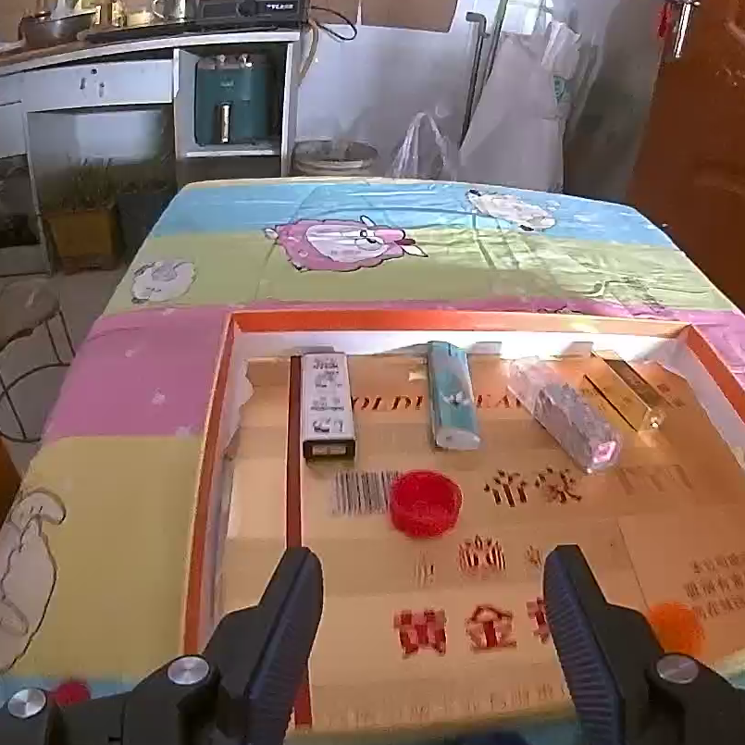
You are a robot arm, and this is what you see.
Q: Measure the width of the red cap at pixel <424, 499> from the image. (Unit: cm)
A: About 3.0 centimeters
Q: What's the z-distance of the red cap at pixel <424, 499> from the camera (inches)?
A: About 9.7 inches
